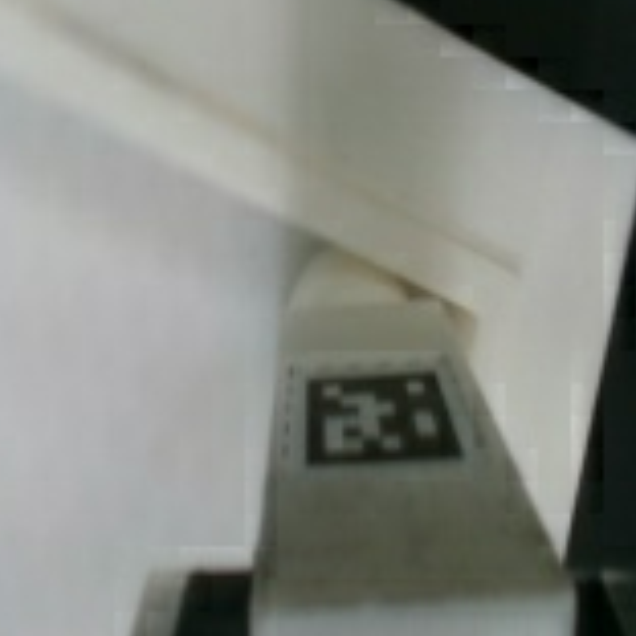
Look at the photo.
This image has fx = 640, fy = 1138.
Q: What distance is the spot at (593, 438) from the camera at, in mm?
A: 163 millimetres.
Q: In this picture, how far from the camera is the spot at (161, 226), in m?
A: 0.148 metres.
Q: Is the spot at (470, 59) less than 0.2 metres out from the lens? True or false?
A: True.
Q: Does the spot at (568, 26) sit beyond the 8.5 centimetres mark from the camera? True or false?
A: True.
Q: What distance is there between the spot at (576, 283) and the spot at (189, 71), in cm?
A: 8.0 centimetres.
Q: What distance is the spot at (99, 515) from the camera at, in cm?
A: 15.7 centimetres.
